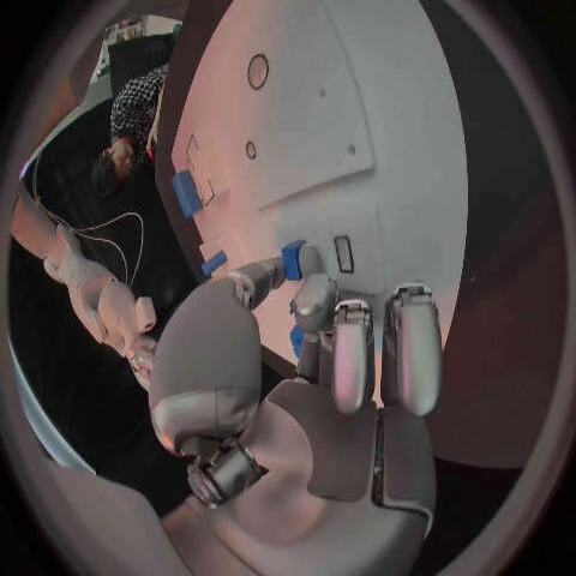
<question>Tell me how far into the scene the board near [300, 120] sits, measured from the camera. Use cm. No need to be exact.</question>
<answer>8</answer>
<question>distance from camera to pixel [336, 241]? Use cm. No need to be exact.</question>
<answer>11</answer>
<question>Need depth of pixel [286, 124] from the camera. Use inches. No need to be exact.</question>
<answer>3</answer>
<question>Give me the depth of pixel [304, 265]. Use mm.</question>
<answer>120</answer>
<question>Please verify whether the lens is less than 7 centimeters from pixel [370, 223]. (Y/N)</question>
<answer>N</answer>
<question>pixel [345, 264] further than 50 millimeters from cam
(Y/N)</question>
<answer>Y</answer>
